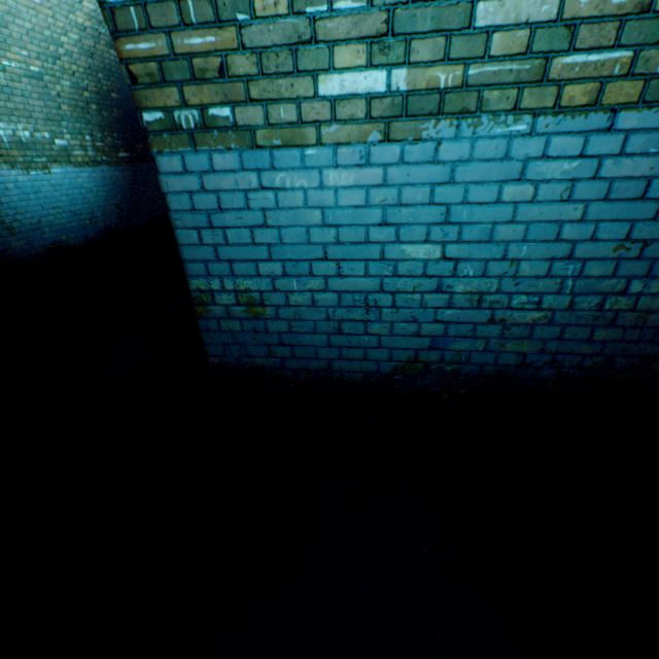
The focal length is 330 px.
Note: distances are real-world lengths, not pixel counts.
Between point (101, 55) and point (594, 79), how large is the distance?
27.0 feet

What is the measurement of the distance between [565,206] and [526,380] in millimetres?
1011

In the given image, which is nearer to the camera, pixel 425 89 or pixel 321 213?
pixel 425 89

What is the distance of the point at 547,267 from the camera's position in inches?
66.7

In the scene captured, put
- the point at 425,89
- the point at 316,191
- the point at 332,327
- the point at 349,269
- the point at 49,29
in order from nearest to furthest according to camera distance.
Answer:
the point at 425,89
the point at 316,191
the point at 349,269
the point at 332,327
the point at 49,29

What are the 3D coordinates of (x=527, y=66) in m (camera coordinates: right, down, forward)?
(0.80, -1.06, 1.32)

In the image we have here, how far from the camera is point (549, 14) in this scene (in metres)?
1.24

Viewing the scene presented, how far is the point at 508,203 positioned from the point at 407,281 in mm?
596

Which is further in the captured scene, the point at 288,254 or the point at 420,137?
the point at 288,254

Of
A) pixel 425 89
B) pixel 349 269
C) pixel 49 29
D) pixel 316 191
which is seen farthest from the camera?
pixel 49 29

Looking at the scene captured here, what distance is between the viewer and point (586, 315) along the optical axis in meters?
1.79

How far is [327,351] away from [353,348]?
0.17 m

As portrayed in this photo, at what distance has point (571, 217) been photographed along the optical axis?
157cm

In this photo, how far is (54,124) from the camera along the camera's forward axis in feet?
19.0

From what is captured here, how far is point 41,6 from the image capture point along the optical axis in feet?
15.7

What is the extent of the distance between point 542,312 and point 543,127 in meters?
0.91

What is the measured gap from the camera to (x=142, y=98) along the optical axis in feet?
5.08

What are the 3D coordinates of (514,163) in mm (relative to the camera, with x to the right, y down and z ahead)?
(839, -755, 1495)

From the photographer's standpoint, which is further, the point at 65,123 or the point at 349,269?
the point at 65,123

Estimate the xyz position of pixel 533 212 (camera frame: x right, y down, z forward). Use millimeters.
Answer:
(981, -561, 1582)

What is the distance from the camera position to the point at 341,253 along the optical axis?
5.89 ft

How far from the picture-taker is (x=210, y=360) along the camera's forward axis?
2254mm

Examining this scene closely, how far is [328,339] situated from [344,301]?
0.28 metres
